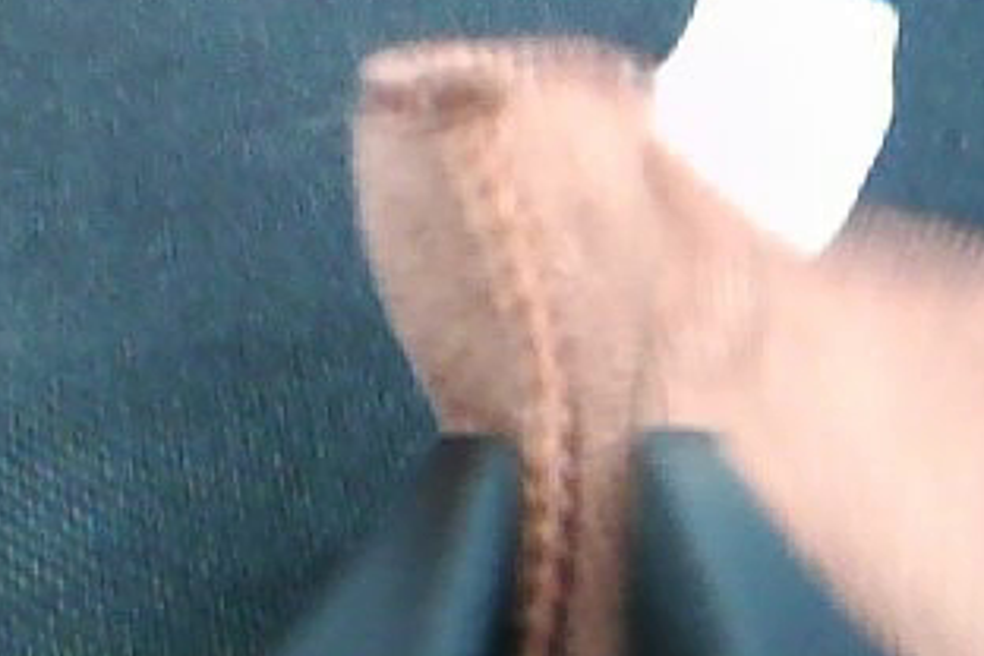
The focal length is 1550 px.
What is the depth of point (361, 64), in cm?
23.2
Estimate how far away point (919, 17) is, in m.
0.240
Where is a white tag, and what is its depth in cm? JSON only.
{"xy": [774, 80], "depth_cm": 22.9}
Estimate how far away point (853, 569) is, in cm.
17.8
